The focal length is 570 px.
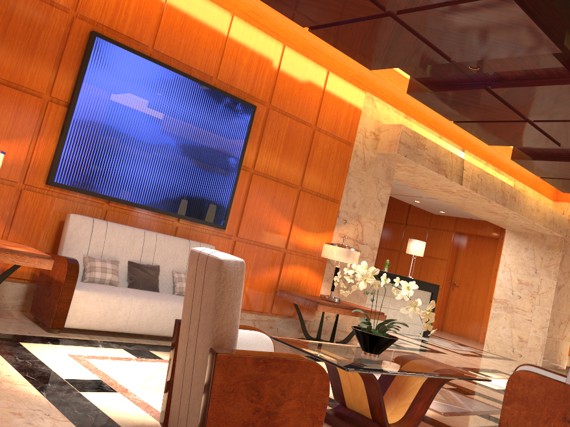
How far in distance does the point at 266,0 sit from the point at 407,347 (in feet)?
21.2

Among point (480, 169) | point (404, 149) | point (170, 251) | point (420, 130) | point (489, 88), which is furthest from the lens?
point (480, 169)

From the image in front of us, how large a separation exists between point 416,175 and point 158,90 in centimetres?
488

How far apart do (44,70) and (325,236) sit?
157 inches

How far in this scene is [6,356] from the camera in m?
3.70

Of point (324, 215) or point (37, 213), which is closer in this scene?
point (37, 213)

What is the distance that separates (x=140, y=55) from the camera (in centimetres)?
550

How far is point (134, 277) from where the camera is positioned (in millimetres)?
5314

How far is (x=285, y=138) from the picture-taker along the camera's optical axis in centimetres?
693

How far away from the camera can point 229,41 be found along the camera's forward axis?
6231mm

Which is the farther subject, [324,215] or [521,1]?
[324,215]

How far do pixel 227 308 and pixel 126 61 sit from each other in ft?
12.1

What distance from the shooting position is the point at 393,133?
801cm

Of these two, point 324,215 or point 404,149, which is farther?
point 404,149

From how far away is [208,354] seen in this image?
246 cm

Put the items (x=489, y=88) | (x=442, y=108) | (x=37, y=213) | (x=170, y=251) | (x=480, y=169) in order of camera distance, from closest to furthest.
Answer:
(x=37, y=213), (x=170, y=251), (x=489, y=88), (x=442, y=108), (x=480, y=169)

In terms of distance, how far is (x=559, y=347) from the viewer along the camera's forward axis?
12391 mm

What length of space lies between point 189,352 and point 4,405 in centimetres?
96

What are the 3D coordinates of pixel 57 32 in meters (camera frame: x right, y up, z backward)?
(-2.00, 1.60, -5.02)

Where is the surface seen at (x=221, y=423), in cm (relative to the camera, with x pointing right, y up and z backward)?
(-26, -86, -239)

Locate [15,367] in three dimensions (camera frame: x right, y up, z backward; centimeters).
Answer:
(-160, -92, -351)

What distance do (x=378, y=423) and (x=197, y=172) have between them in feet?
10.9

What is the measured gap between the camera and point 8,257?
4.15m
